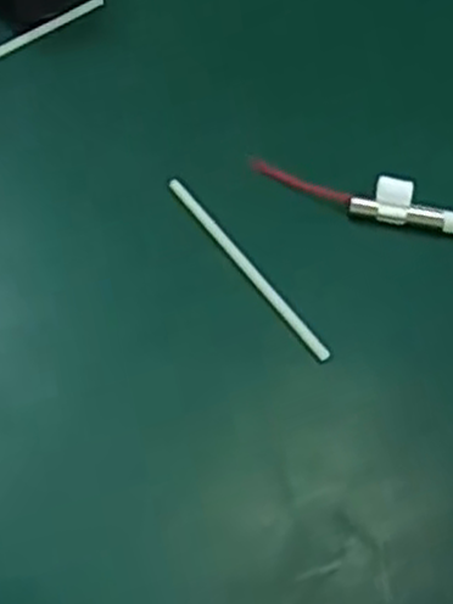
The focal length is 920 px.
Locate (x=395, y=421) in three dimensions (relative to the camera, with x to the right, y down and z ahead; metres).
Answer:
(0.045, 0.031, 0.251)

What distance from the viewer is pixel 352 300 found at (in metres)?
0.24

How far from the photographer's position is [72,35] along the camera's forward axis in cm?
26.8

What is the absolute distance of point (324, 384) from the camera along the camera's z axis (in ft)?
0.83

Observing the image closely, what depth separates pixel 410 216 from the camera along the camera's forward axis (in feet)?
0.74

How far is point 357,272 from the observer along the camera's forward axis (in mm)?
238

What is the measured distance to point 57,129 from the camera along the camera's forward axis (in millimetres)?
266

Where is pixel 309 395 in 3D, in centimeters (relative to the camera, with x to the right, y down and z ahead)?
(2.3, 2.5, 25.7)

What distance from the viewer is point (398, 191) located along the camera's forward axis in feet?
0.74

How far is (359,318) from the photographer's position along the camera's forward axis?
24.5 cm

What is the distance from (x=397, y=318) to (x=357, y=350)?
0.01 meters

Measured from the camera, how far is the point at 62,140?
26.8cm

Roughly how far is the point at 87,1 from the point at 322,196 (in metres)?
0.10

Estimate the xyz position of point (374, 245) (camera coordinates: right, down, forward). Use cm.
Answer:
(3.7, -1.4, 23.2)
